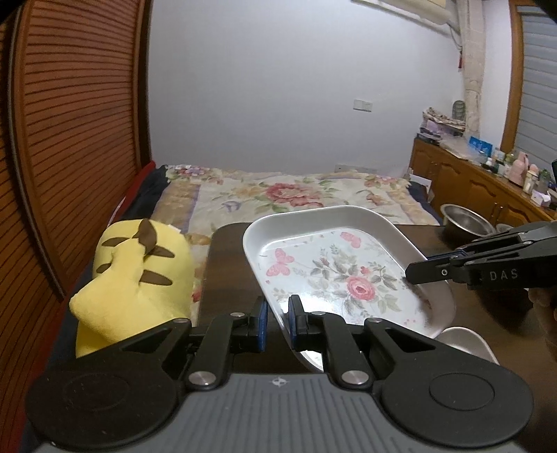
What depth would a depth sensor at the camera report for the spot at (335, 102)? Measure in cm.

192 centimetres

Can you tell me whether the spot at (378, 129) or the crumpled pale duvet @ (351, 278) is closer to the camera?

not in this picture

Give a pixel on a large floral plate, and its distance along the optical axis in cm.

(334, 275), 20 centimetres

